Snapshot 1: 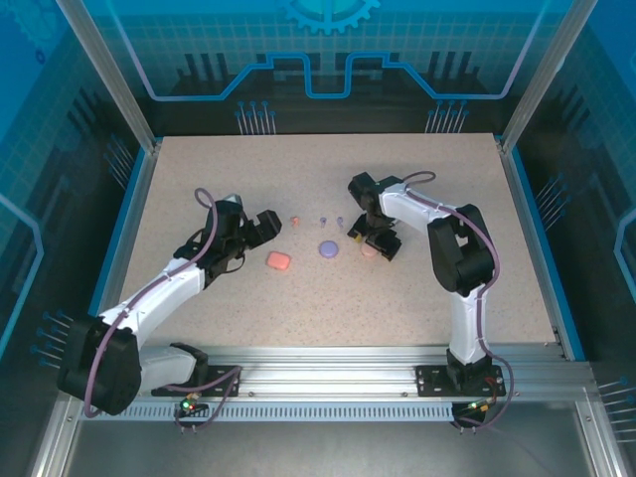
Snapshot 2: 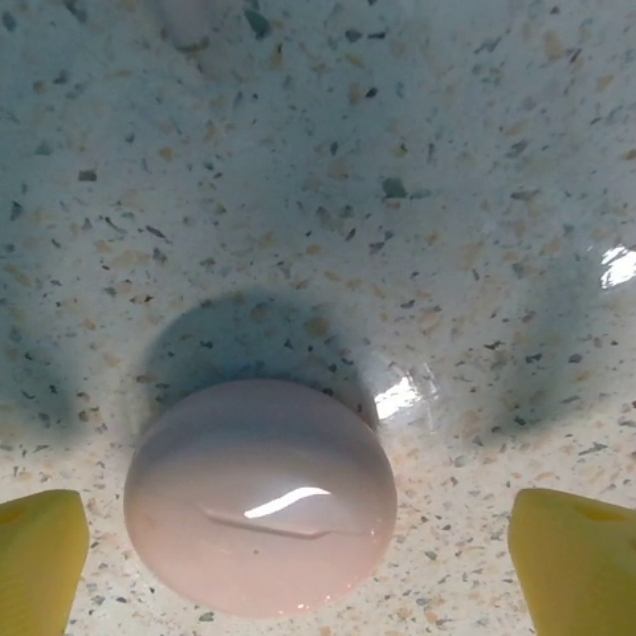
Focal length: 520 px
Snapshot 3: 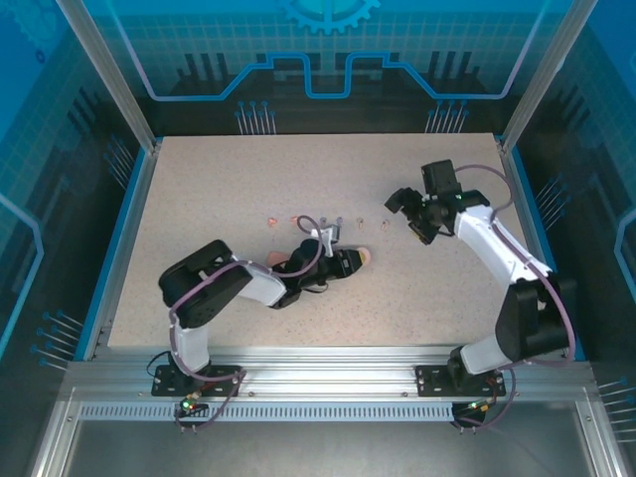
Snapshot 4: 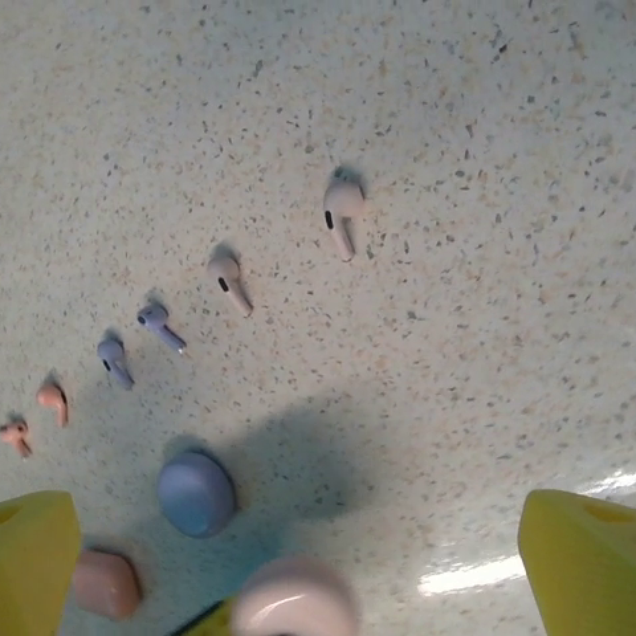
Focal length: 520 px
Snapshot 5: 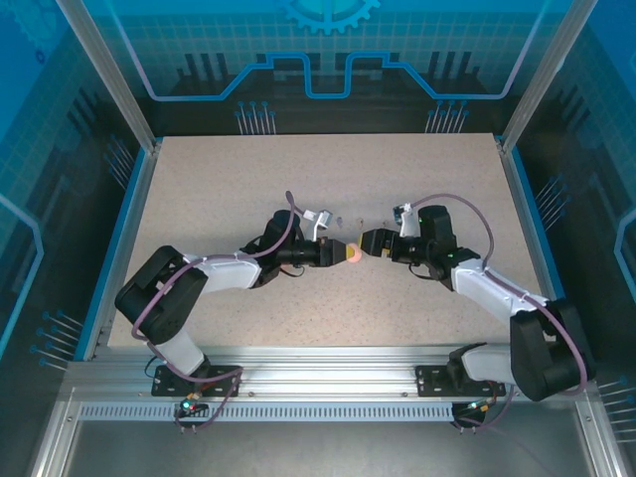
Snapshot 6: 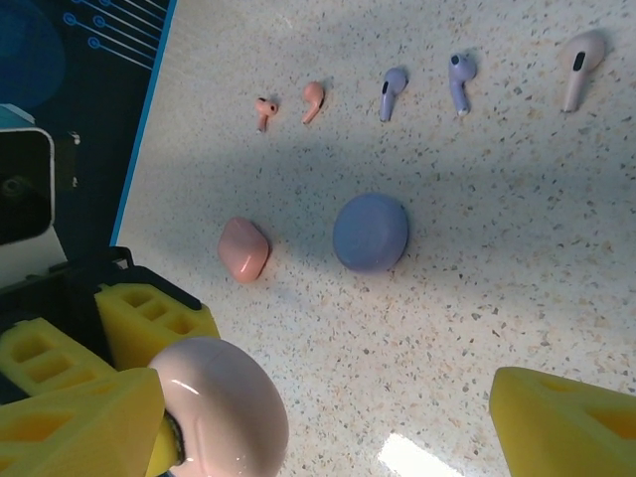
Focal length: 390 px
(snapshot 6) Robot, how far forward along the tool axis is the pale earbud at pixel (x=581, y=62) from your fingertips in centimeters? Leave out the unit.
11
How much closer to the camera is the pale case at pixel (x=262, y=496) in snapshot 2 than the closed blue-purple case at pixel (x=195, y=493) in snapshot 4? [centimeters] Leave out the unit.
20
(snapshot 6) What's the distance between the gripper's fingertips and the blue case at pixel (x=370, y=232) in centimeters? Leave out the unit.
14
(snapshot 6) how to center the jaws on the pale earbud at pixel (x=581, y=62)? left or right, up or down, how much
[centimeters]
right: 11 / up: 7
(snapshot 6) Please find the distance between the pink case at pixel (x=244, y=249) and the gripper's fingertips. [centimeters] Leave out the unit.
23
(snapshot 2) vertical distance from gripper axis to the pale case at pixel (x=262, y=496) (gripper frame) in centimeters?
up: 1
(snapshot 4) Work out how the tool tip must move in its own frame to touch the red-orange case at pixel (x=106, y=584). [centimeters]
left: 13 / down: 24 / forward: 17
